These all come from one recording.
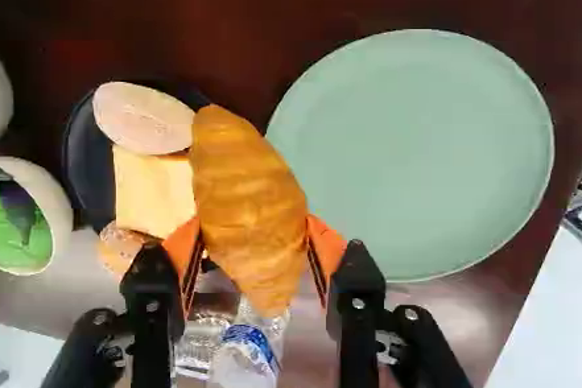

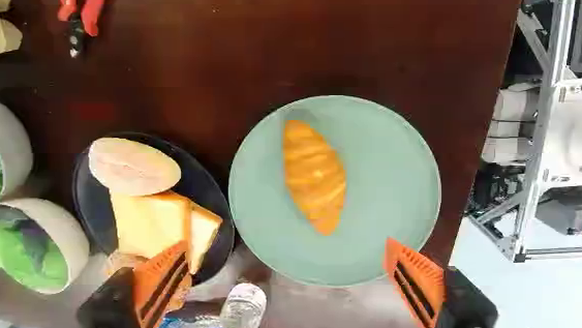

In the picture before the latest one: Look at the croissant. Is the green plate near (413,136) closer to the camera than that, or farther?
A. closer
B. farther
B
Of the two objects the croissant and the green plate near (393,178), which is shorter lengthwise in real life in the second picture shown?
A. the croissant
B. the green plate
A
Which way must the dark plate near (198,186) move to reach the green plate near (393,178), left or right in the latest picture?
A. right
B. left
A
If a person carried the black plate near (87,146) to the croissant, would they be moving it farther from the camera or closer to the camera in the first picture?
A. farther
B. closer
B
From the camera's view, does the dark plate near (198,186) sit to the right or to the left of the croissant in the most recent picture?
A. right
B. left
B
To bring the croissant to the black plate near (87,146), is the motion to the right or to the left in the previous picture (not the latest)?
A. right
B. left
B
